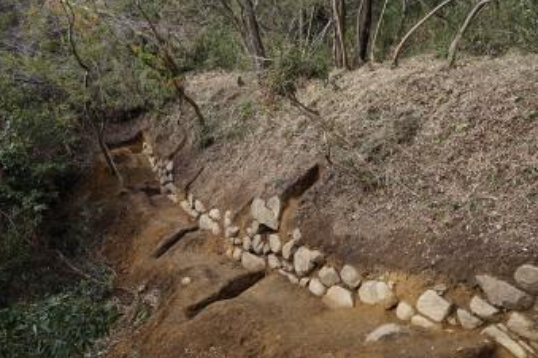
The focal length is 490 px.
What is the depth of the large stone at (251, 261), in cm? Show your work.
Edge pixels: (240, 258), (266, 267)
Actual span ~ 25.3 cm
Span in the image = sqrt((266 - 240)**2 + (267 - 258)**2) = 28 px
Depth = focal length * actual span / span in the image = 490 * 25.3 / 28 = 442.8 cm
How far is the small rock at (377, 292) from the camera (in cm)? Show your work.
Edge pixels: (357, 290), (397, 298)
Actual span ~ 28.7 cm
Span in the image = sqrt((397 - 357)**2 + (298 - 290)**2) = 41 px
Depth = focal length * actual span / span in the image = 490 * 28.7 / 41 = 343.0 cm
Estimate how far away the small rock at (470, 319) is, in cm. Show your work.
Edge pixels: (456, 309), (478, 326)
Actual span ~ 17.4 cm
Span in the image = sqrt((478 - 456)**2 + (326 - 309)**2) = 28 px
Depth = focal length * actual span / span in the image = 490 * 17.4 / 28 = 304.5 cm
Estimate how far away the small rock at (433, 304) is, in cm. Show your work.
Edge pixels: (418, 296), (447, 317)
Actual span ~ 22.6 cm
Span in the image = sqrt((447 - 418)**2 + (317 - 296)**2) = 36 px
Depth = focal length * actual span / span in the image = 490 * 22.6 / 36 = 307.6 cm
